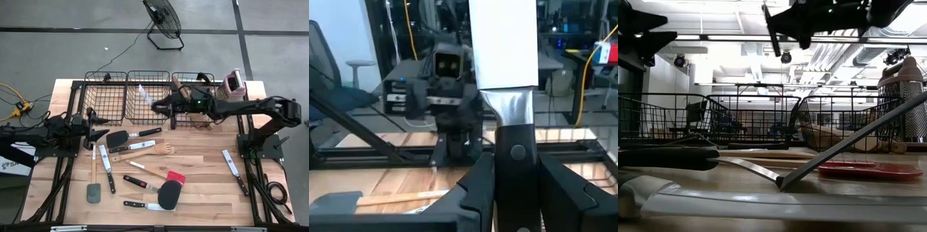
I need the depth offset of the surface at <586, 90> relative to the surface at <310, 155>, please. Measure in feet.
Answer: 8.5 feet
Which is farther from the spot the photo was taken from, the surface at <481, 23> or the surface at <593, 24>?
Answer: the surface at <593, 24>
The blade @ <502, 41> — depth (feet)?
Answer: 0.3 feet
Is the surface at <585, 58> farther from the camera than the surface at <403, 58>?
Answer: no
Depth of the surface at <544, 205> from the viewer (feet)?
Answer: 0.3 feet
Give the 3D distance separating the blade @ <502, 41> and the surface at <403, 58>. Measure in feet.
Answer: 12.0 feet
